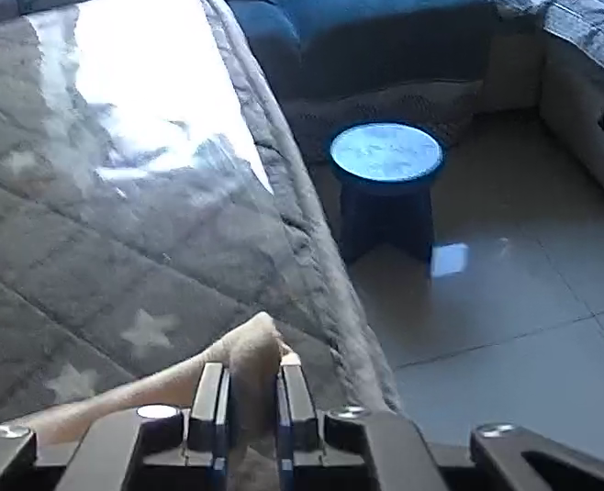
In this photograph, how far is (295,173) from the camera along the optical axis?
364mm

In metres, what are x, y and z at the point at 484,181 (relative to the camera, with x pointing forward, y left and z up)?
(1.464, -0.402, 0.139)

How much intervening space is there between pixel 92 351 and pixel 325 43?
1.221m

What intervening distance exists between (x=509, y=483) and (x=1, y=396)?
0.766ft

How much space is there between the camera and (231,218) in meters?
0.338

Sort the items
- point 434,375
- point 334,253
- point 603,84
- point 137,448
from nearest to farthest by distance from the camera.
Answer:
point 137,448
point 334,253
point 434,375
point 603,84

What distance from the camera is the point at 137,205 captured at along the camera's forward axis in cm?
35.0

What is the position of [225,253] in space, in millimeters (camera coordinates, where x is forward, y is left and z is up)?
(317, 36, -4)

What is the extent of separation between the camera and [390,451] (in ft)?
0.295

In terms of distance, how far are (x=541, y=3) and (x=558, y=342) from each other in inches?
30.67

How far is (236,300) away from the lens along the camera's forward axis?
0.293m

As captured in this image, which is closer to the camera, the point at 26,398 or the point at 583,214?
the point at 26,398

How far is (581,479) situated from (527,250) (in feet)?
4.185

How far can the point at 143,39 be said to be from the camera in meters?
0.533

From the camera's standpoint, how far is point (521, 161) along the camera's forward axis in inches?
59.65

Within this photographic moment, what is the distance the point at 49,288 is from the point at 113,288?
0.033m

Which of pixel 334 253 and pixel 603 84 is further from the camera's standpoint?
pixel 603 84

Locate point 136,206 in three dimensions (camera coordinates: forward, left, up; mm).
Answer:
(350, 87, 20)

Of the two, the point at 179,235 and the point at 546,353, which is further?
the point at 546,353

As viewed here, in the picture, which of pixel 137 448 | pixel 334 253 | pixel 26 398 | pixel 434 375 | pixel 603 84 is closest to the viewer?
pixel 137 448

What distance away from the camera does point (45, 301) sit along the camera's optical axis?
29.7 centimetres

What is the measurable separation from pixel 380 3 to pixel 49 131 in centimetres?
115.3

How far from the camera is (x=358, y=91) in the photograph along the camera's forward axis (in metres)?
1.473
